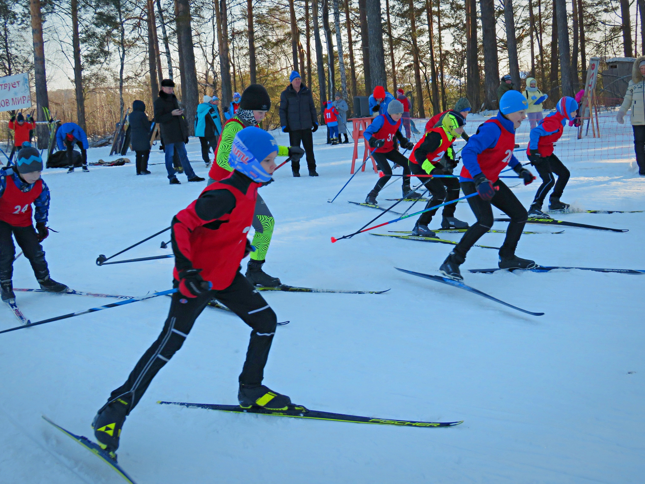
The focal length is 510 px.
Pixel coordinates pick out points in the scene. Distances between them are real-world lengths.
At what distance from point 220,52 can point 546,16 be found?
20.2 m

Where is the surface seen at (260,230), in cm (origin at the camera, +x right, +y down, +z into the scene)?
(-53, -10, 438)

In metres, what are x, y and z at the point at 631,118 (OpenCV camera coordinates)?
(4.87, -1.94, 8.16)

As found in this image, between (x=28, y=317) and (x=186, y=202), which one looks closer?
(x=28, y=317)

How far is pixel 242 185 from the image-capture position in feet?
7.92

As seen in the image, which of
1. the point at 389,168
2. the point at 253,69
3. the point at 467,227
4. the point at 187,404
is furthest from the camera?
the point at 253,69

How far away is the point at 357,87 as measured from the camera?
3334cm

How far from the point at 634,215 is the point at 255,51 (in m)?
21.5

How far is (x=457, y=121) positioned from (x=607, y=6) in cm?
2719

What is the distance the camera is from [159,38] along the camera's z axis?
2088cm

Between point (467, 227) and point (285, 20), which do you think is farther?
point (285, 20)

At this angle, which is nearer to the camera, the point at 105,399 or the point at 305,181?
the point at 105,399

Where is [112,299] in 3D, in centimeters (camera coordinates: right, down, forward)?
(-175, 48, 425)

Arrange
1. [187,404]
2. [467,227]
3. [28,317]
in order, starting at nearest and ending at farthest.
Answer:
[187,404], [28,317], [467,227]

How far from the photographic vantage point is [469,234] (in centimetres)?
441

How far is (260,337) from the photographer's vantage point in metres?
2.58

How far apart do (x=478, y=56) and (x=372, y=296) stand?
112 ft

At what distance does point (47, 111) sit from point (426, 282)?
1588 cm

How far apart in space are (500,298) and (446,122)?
104 inches

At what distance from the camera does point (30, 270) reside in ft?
17.8

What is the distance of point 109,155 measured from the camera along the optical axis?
57.1 feet

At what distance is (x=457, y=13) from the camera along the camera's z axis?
28.5 meters

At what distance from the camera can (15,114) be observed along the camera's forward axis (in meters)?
14.9
